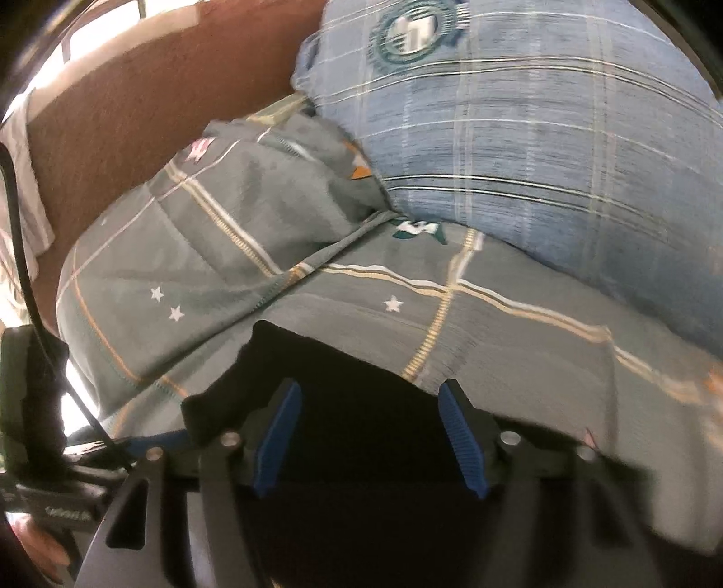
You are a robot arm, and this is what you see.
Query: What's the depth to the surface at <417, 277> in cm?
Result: 26.5 cm, roughly.
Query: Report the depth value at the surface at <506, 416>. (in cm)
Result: 15.0 cm, roughly.
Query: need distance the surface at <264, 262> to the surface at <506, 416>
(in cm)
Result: ~26.9 cm
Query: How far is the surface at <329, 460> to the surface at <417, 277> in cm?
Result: I'd say 18.7 cm.
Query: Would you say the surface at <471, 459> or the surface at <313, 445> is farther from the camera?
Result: The surface at <313, 445> is the farther one.
